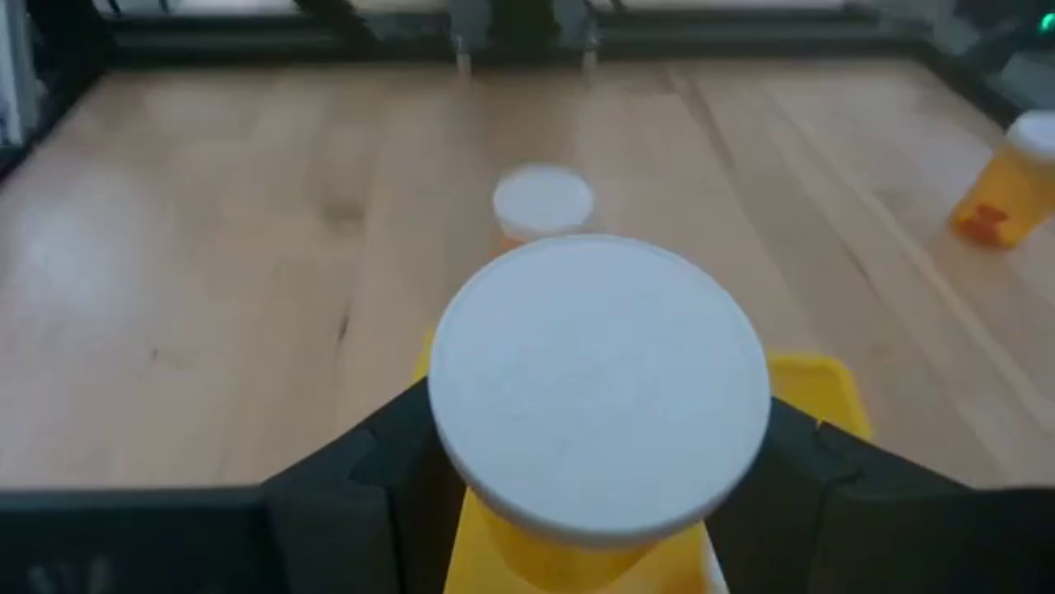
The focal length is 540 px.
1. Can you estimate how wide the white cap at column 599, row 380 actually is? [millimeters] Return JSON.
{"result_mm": 44}
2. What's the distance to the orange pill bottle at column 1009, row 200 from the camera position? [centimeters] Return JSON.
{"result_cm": 30.8}
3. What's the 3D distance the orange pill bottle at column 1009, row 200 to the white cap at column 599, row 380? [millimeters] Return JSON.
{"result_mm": 365}
